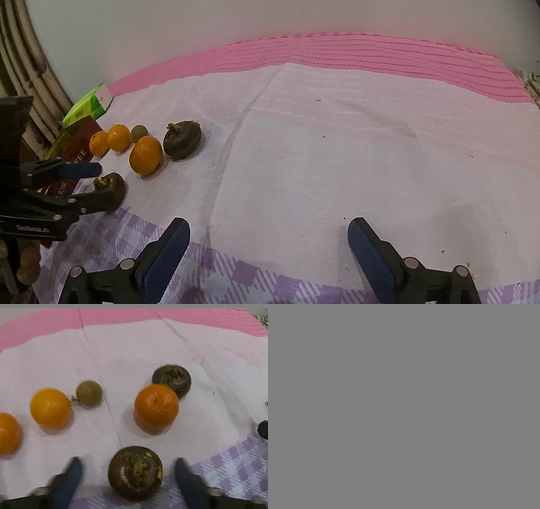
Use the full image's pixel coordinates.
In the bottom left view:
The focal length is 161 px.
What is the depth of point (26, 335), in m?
0.225
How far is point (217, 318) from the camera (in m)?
0.312
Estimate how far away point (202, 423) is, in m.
0.151
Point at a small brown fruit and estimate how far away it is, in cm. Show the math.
Location: (89, 393)
Edges: (75, 389), (102, 399)
Span in the image = √((102 - 75)² + (399 - 389)²) = 29 px
Actual span ≈ 2.7 cm
Distance from the camera = focal length · actual span / span in the image = 161 · 2.7 / 29 = 15.0 cm
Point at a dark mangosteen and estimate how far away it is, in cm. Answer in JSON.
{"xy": [135, 473], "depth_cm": 10.1}
